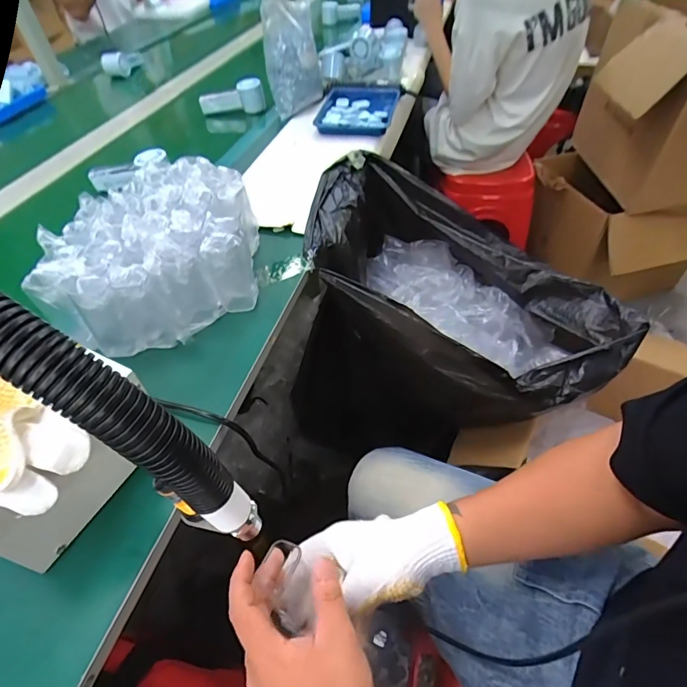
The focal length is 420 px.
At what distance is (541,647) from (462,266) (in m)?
0.650

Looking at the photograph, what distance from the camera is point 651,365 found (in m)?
0.859

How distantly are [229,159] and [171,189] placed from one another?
81.4 cm

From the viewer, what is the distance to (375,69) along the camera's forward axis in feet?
3.774

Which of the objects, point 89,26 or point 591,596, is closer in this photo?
point 591,596

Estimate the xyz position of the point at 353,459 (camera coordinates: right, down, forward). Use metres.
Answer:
(0.026, 0.309, 1.126)

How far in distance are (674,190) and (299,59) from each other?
107.1cm

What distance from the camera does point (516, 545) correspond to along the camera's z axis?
390 mm

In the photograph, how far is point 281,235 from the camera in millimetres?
677

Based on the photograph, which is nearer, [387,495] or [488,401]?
[387,495]

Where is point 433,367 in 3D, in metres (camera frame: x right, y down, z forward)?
(0.142, 0.038, 0.660)

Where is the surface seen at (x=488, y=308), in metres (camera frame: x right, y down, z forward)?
(0.261, -0.063, 0.754)

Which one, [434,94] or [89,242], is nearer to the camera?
[89,242]

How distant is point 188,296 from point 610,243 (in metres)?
1.268

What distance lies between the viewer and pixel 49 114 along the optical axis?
1295 millimetres

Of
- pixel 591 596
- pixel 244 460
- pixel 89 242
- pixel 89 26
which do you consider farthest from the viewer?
pixel 89 26

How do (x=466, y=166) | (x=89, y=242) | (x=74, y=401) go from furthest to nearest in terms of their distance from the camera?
(x=466, y=166) > (x=89, y=242) > (x=74, y=401)

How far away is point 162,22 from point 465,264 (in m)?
2.050

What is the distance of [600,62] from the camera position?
3.884ft

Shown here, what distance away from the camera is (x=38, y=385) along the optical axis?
174mm

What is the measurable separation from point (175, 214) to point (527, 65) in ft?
3.458

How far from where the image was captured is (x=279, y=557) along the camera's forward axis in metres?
0.372

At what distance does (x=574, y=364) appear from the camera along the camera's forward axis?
67.4 centimetres
